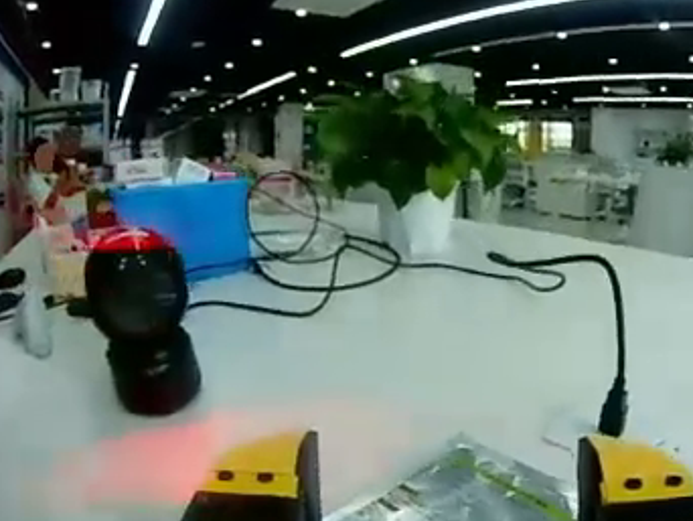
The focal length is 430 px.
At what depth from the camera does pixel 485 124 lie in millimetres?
644

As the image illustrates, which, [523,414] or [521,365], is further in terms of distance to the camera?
[521,365]

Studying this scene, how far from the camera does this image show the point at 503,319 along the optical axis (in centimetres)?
44.9

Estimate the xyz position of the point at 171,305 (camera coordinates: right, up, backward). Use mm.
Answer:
(-137, -35, -313)

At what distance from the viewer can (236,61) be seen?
5732 mm

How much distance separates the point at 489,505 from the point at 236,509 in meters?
0.17

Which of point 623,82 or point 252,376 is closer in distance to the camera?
point 252,376

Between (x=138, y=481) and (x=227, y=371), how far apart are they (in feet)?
0.51

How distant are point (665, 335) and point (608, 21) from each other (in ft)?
16.22

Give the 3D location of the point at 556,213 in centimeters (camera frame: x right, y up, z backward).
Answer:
(205.1, 45.7, -386.5)

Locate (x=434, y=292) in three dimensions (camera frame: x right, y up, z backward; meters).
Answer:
(0.114, -0.043, -0.554)

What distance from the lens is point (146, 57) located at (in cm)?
549.1

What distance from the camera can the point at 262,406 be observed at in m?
0.33

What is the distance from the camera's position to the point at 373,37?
15.908ft

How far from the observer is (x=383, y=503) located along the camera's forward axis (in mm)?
212

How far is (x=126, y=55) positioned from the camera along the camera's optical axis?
17.268 ft

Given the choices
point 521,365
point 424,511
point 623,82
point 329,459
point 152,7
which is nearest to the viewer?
point 424,511

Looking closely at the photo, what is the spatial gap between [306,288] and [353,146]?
241 millimetres

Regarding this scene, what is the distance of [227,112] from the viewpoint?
19.622 ft

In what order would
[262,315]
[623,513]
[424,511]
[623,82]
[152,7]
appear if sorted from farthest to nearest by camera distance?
[623,82] > [152,7] > [262,315] > [424,511] > [623,513]

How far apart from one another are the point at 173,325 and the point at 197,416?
71mm

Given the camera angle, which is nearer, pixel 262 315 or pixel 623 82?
pixel 262 315

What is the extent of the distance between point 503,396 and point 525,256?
1.459ft
